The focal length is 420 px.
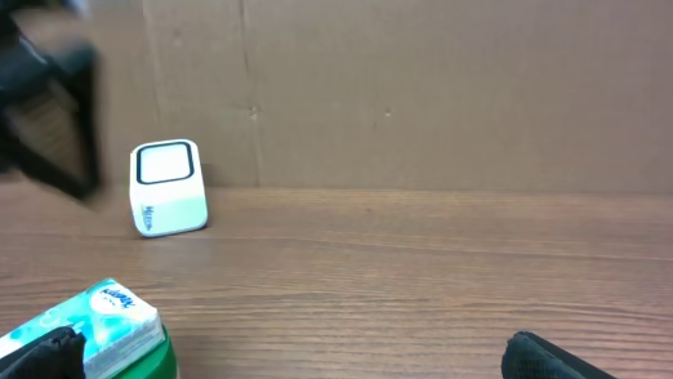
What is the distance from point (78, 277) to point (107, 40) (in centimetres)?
35.5

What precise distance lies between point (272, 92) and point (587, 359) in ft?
1.55

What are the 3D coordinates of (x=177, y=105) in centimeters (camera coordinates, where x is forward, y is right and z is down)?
(61.8, -24.2, -12.8)

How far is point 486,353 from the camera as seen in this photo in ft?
1.12

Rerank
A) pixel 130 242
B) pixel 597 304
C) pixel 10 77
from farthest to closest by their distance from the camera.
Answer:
pixel 130 242, pixel 597 304, pixel 10 77

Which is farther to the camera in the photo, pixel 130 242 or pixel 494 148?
pixel 494 148

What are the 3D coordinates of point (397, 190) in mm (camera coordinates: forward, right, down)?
(637, 90, 1)

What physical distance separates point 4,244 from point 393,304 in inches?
19.33

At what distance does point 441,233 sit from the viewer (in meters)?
0.51

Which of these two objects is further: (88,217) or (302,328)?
(88,217)

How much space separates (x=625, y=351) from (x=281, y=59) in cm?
49.2

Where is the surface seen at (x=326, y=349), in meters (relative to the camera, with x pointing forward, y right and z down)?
(0.343, -0.009, 0.133)

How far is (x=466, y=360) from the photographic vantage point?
1.092 ft

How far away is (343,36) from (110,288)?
17.19 inches

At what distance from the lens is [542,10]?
1.726 ft

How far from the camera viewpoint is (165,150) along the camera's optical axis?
557 mm

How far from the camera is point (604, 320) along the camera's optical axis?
0.38 metres

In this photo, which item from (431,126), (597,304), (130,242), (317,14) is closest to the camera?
(597,304)

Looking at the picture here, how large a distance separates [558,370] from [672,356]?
352 mm

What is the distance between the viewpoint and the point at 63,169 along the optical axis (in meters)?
0.19

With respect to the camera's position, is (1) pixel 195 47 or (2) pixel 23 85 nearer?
(2) pixel 23 85

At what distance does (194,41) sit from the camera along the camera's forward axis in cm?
57.8

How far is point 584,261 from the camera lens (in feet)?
1.51
